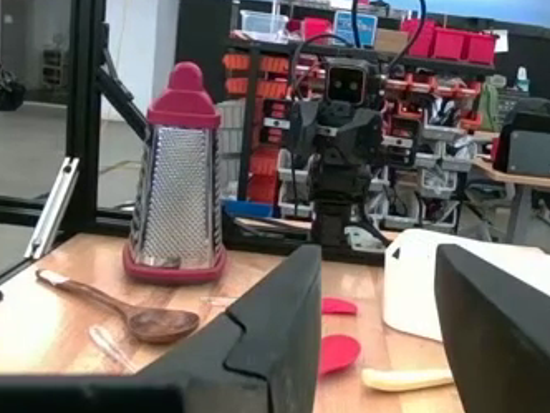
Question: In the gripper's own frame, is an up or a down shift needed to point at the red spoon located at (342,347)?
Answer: down

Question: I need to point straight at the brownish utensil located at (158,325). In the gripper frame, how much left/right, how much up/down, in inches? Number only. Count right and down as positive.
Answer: -6.6, 10.0

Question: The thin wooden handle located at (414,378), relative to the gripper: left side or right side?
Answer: right

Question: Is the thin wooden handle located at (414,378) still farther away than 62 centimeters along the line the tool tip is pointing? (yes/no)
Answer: no

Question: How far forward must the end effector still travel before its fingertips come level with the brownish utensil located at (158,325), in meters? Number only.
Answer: 0.327

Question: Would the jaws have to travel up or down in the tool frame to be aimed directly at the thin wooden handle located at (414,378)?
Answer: down

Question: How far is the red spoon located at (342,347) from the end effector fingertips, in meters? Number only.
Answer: 0.440

